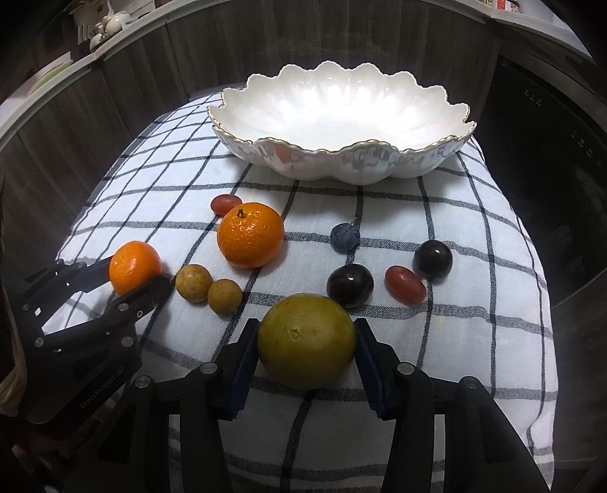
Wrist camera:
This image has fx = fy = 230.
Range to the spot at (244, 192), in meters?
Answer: 0.207 meters.
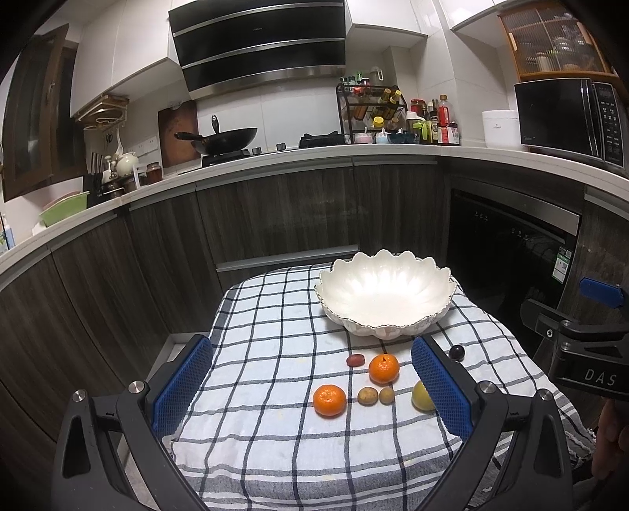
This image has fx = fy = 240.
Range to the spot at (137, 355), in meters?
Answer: 0.773 meters.
